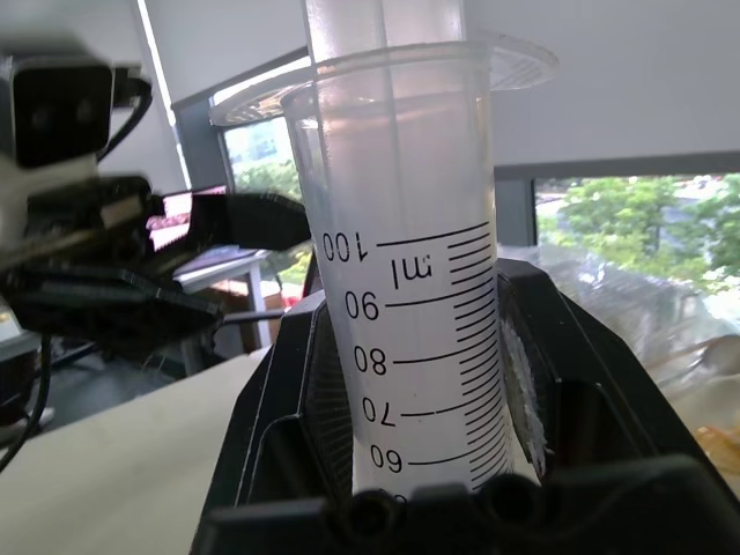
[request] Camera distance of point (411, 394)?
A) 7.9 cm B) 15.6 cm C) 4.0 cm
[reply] A)
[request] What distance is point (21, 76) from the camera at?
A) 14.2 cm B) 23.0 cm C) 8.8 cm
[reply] A)
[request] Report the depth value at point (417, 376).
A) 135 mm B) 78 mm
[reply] B)
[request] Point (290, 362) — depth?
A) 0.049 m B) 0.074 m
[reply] B)
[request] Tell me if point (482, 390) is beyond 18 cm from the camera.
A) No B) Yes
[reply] A)
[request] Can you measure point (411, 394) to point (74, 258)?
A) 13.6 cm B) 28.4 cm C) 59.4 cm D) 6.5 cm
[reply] A)
